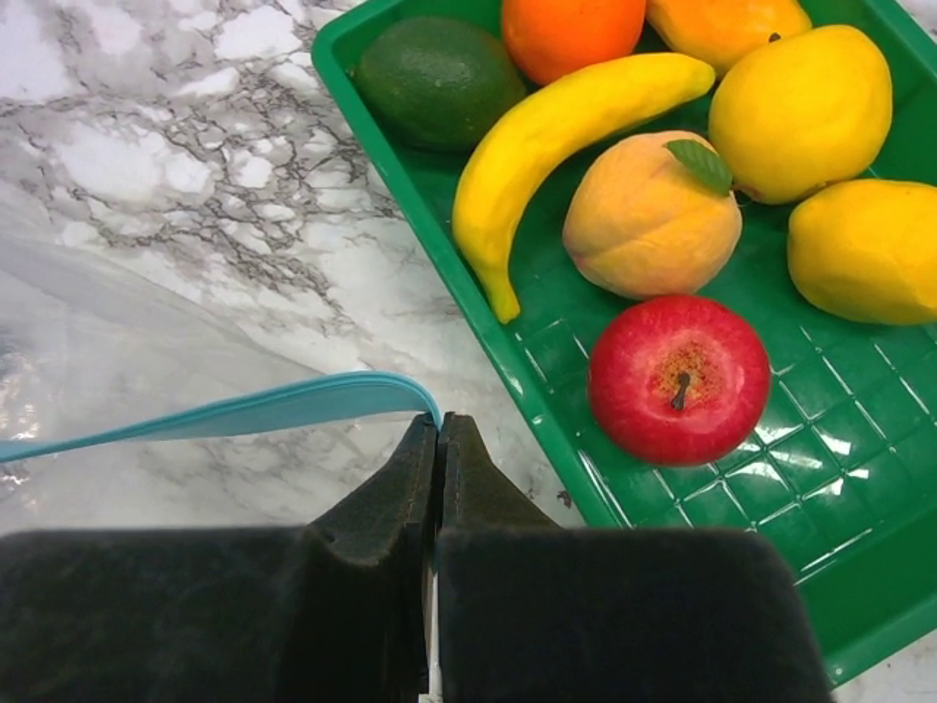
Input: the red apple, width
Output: 7.3 cm
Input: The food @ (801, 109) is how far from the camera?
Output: 24.7 cm, roughly.
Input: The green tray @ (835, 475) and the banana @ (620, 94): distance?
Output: Estimated: 21.3 cm.
